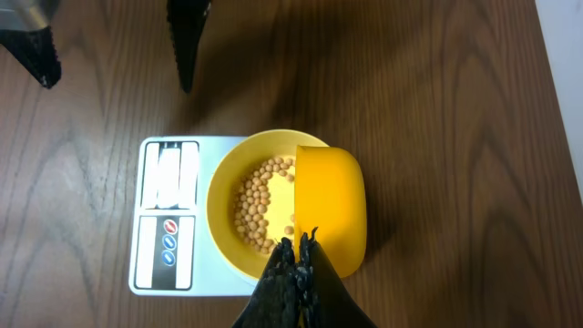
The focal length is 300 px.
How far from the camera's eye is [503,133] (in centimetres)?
34.8

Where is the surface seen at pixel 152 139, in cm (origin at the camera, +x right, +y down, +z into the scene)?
(-13.9, -2.3, 30.1)

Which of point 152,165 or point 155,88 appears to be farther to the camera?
point 155,88

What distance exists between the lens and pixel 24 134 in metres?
0.308

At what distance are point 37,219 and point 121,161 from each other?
9.7 cm

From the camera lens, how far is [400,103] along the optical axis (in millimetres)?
345

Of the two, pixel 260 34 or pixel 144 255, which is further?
pixel 260 34

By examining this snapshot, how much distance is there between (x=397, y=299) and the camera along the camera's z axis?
30.5 centimetres

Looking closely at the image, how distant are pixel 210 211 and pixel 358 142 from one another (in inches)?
7.18

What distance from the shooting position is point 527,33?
37.7 cm

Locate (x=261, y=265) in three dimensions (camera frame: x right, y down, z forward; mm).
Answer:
(-23, 87, 248)

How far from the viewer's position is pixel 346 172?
13.5 cm

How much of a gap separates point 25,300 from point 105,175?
13.5 cm

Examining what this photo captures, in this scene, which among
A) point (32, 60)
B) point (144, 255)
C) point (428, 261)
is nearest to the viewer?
point (32, 60)

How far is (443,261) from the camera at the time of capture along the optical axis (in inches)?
12.42

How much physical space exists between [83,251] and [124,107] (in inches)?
6.05

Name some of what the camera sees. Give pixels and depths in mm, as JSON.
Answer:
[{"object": "scoop", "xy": [330, 205], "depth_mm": 125}, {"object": "bowl", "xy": [223, 214], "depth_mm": 249}]

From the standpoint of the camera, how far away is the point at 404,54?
35.7 centimetres
